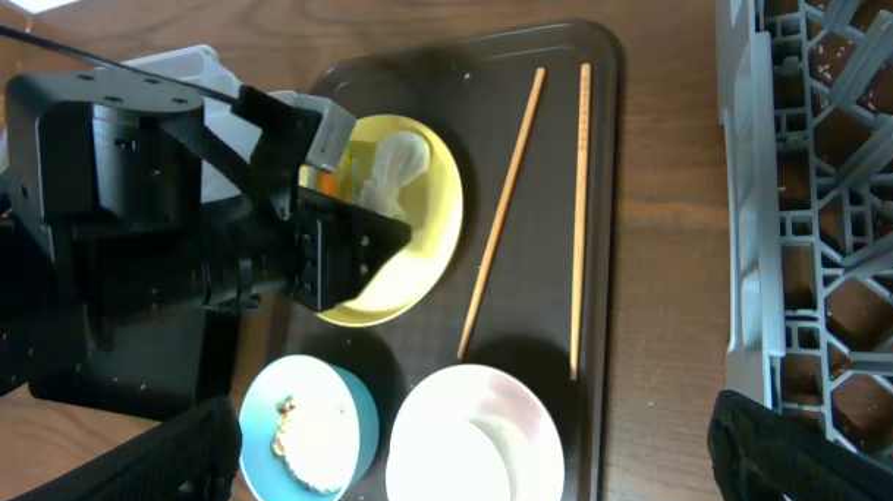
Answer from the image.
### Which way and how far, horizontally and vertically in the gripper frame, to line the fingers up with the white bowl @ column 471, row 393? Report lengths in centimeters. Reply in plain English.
The in-plane displacement from the gripper axis to the white bowl @ column 471, row 393 amounts to 0.3 centimetres right and 14.3 centimetres down.

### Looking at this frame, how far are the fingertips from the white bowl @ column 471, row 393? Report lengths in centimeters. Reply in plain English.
Measured from the fingertips, the white bowl @ column 471, row 393 is 23.3 centimetres away.

